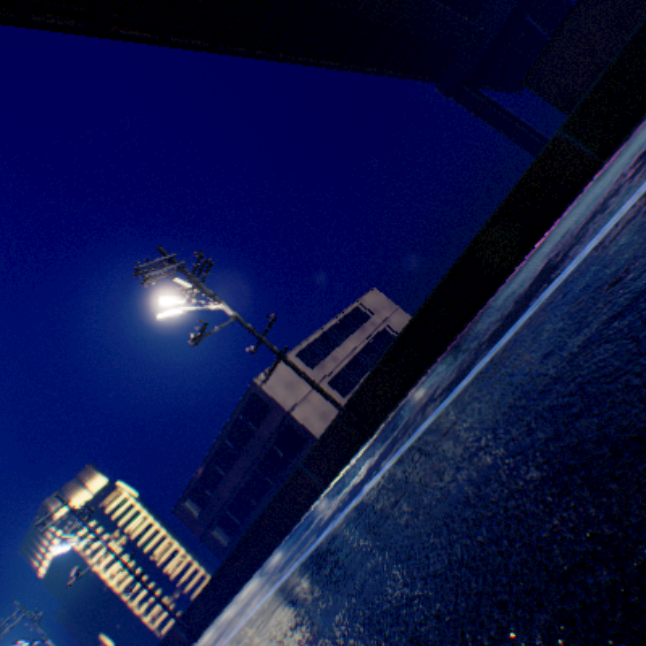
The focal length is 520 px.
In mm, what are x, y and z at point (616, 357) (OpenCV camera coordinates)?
(1377, 158, 2347)

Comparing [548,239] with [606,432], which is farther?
[548,239]

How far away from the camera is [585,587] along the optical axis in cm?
142

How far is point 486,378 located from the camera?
5.15 metres

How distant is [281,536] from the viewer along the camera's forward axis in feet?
70.1

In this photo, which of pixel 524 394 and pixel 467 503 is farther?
pixel 524 394

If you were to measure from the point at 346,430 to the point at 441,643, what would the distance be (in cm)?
1598

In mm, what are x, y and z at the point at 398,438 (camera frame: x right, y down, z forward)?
(1323, 1933, 8993)

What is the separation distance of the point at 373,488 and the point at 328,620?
10.4 feet

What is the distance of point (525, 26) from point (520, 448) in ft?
222

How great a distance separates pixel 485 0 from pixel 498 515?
158ft

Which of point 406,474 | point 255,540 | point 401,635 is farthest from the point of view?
point 255,540

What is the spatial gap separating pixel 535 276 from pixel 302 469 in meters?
13.8

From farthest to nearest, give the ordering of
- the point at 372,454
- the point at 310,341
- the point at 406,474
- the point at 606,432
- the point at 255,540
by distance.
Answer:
the point at 310,341 > the point at 255,540 > the point at 372,454 > the point at 406,474 > the point at 606,432

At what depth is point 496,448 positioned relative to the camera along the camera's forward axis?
10.2 feet

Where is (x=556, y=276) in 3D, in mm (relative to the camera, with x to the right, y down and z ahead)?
(2713, -540, 5759)

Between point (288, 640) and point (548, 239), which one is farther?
point (548, 239)

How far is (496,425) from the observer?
3495 mm

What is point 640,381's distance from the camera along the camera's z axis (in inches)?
76.6

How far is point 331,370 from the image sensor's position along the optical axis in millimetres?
37677

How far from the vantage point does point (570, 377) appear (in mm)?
2760

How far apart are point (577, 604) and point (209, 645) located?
53.8 feet

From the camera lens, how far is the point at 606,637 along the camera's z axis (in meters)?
1.22
